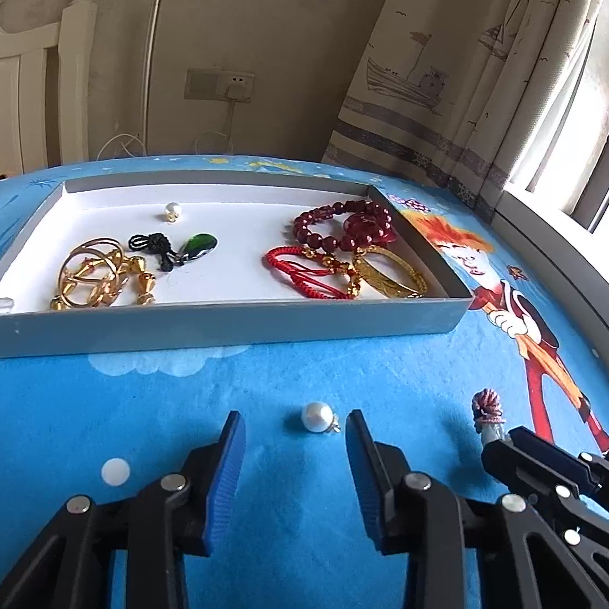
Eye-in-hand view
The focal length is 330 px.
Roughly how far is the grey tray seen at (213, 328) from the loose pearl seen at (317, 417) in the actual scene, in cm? Roughly 6.3 cm in a straight line.
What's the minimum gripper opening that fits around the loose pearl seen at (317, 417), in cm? 1.5 cm
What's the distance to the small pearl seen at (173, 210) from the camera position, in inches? Somewhere near 9.0 in.
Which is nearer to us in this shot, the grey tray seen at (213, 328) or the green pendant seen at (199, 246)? Looks like the grey tray.
